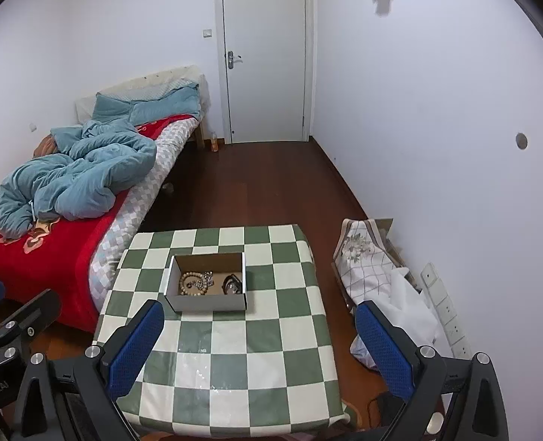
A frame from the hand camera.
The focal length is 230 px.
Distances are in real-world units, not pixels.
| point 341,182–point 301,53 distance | 57 in. |
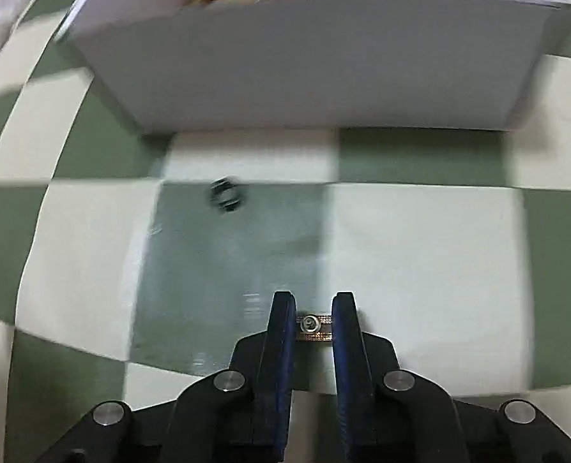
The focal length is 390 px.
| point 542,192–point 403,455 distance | 5 in. |
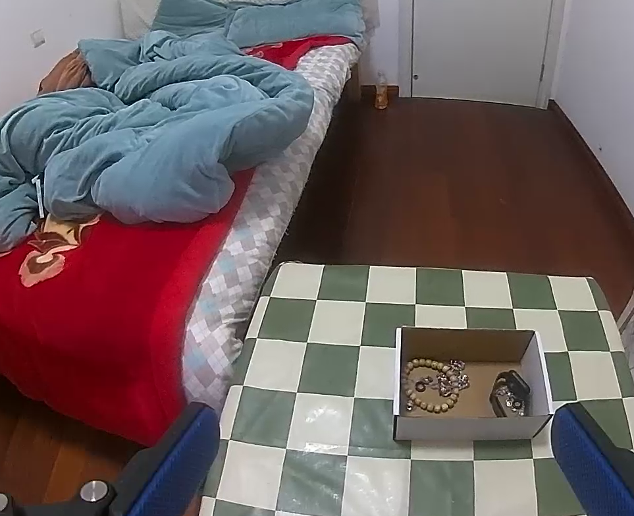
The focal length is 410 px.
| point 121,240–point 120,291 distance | 6 in. |
